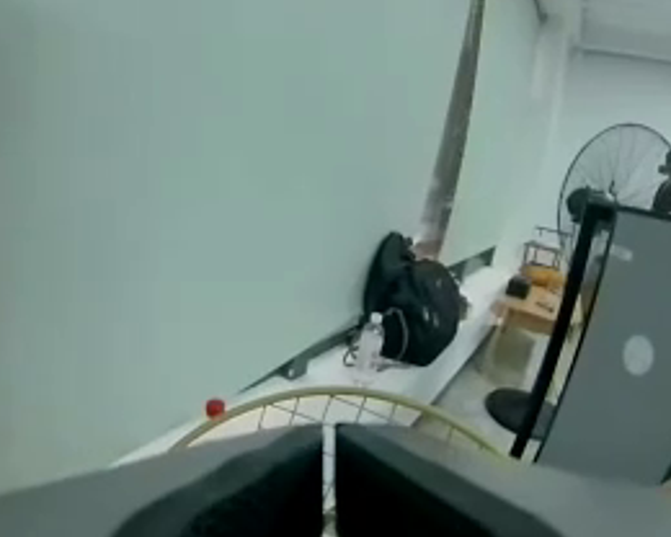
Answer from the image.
* **farther of point column 649, row 243 and the plain white wall at pixel column 174, row 96:** point column 649, row 243
* **the plain white wall at pixel column 174, row 96 distance from point column 212, row 233:** 24.6 centimetres
* **farther from lens, point column 481, row 352 or point column 32, row 375:** point column 481, row 352
* **point column 641, row 63 depth:** 282.9 centimetres
* **point column 212, row 233 range from camera:** 66.5 centimetres
* **closer to camera (point column 406, row 153 vs point column 509, row 187):** point column 406, row 153
